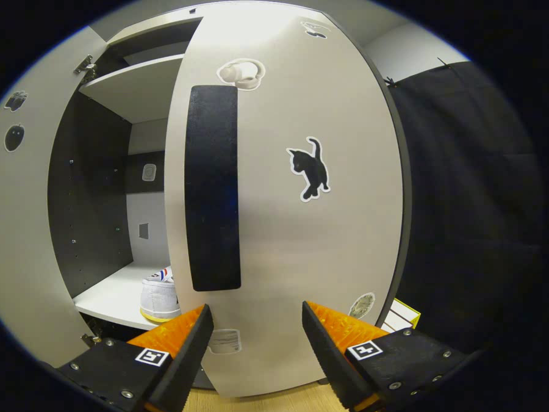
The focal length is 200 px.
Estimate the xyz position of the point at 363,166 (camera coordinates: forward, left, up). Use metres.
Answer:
(0.187, -0.095, 0.047)

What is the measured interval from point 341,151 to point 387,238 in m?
0.129

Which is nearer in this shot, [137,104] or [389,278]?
[389,278]

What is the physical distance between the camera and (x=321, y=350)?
8.2cm

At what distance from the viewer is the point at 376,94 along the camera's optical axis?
201mm

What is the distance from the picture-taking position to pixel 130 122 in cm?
40.6

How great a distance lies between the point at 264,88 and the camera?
15.0 centimetres

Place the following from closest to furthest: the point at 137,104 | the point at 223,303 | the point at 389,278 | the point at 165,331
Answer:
the point at 165,331, the point at 223,303, the point at 389,278, the point at 137,104

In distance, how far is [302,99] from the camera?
16.3cm

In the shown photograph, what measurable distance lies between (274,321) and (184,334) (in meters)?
0.105

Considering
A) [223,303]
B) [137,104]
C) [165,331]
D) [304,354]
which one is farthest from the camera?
[137,104]

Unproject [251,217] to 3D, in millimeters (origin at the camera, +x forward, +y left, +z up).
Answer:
(151, 18, -10)

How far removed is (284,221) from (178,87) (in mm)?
166

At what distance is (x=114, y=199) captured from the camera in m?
0.362

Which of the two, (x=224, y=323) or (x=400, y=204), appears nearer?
(x=224, y=323)

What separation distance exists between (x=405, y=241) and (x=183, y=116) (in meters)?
0.301

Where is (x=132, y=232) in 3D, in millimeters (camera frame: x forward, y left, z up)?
(444, 409, -83)

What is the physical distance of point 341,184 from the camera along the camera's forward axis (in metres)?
0.178

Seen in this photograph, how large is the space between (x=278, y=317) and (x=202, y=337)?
0.087 meters

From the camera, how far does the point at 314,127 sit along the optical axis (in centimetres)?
16.7

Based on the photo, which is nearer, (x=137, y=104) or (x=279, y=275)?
(x=279, y=275)

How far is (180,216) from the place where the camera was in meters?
0.131

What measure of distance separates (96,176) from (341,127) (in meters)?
0.457
